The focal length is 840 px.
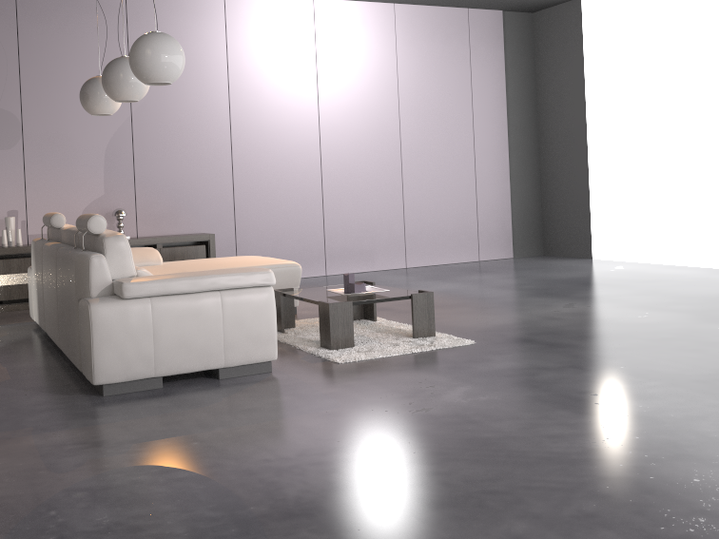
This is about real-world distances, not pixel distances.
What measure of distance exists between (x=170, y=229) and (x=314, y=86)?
2.17m

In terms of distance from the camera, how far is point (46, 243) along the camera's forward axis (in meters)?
5.44

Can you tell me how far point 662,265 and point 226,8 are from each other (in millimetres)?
5179

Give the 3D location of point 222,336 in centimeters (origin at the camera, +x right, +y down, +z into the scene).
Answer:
(-68, 33, 423)

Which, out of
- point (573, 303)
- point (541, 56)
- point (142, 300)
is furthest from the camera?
point (541, 56)

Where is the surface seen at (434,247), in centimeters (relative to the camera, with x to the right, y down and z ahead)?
(86, -26, 973)

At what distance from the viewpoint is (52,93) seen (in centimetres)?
774

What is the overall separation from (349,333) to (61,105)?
14.5ft

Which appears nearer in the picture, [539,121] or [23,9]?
[23,9]

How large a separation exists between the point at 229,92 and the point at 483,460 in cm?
638

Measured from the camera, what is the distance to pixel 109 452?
3144mm

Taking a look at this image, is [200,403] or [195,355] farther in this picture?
[195,355]

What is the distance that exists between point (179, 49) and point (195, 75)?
12.8ft

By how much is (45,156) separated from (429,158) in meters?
4.18

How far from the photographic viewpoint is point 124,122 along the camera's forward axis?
26.4ft

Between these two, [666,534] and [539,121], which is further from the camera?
[539,121]

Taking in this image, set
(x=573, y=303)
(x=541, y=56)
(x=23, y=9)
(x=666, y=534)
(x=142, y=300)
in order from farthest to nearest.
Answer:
(x=541, y=56)
(x=23, y=9)
(x=573, y=303)
(x=142, y=300)
(x=666, y=534)

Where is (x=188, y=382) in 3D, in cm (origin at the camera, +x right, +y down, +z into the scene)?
(-85, 56, 425)

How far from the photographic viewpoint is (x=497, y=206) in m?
10.1

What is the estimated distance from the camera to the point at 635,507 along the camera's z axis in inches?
95.6

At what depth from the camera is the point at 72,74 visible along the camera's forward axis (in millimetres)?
7803

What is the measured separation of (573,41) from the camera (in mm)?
9627

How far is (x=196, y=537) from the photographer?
235 cm
